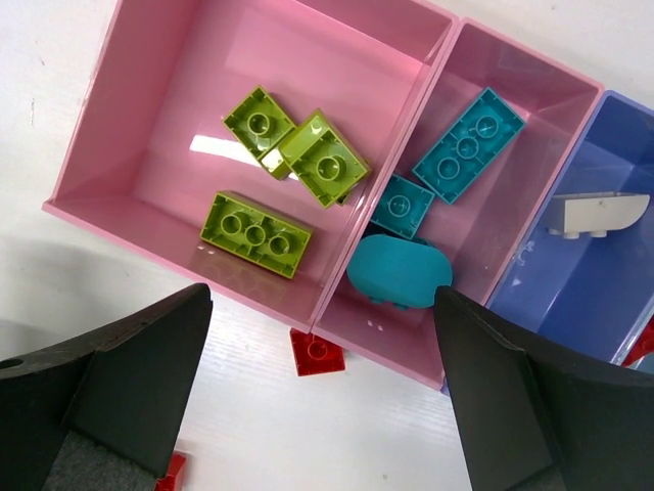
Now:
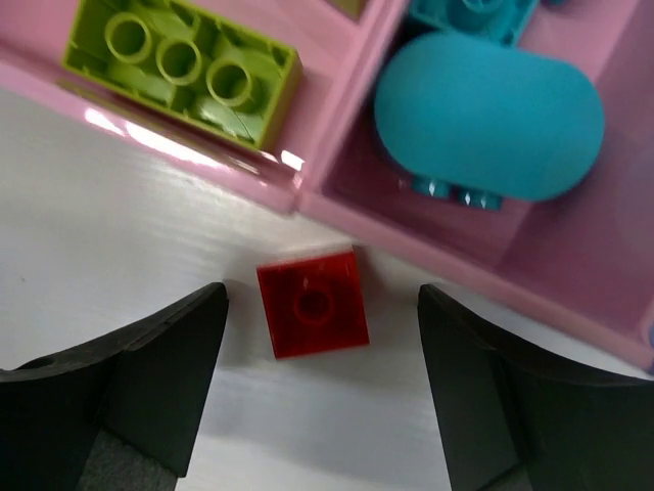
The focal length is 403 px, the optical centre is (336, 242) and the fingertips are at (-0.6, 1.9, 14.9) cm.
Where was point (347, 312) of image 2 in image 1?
[334, 354]
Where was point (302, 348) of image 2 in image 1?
[312, 371]
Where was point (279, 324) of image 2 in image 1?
[300, 358]
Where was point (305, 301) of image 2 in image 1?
[313, 348]
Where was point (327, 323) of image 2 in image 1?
[324, 360]
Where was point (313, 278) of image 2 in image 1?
[317, 338]
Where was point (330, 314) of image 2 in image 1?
[325, 355]
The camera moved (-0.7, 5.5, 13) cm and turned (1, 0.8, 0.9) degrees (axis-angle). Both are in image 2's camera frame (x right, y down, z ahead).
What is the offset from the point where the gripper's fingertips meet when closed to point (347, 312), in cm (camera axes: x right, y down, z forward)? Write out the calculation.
Match in image 1: (334, 354)
Lens distortion: small
With the camera's turn undone = (334, 354) rotated by (-1, -0.8, -0.9) degrees = (330, 362)
Shift in y = 362 - 312 = 50 px
Pixels from centre = 362 - 242 = 120 px
Depth = (focal length · move down - pixels from centre · move ahead) / shift = (403 · 5.5 - 120 · 13) / 50 = (2216.5 - 1560) / 50 = 656.5 / 50 = 13.1 cm
Right of the camera = (x - centre x) · depth / focal length = (347 - 336) · 13.1 / 403 = 0.4 cm
Down from the camera = (y - centre y) · depth / focal length = (312 - 242) · 13.1 / 403 = 2.3 cm
Offset = (right, down, depth) - fingertips = (0.4, 2.3, 13.1) - (-0.6, 1.9, 14.9) = (1.0, 0.4, -1.8) cm
Would closing now pinch that exact spot? maybe
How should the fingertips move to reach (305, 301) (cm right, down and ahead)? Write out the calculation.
Match in image 1: (313, 348)
Lens distortion: small
With the camera's turn undone = (313, 348) rotated by (-1, -0.8, -0.9) degrees = (309, 356)
Shift in y = 356 - 301 = 55 px
Pixels from centre = 356 - 242 = 114 px
Depth = (focal length · move down - pixels from centre · move ahead) / shift = (403 · 5.5 - 114 · 13) / 55 = (2216.5 - 1482) / 55 = 734.5 / 55 = 13.4 cm
Right of the camera = (x - centre x) · depth / focal length = (305 - 336) · 13.4 / 403 = -1.0 cm
Down from the camera = (y - centre y) · depth / focal length = (301 - 242) · 13.4 / 403 = 2.0 cm
Offset = (right, down, depth) - fingertips = (-1.0, 2.0, 13.4) - (-0.6, 1.9, 14.9) = (-0.4, 0.1, -1.5) cm
Would closing now pinch that exact spot? maybe
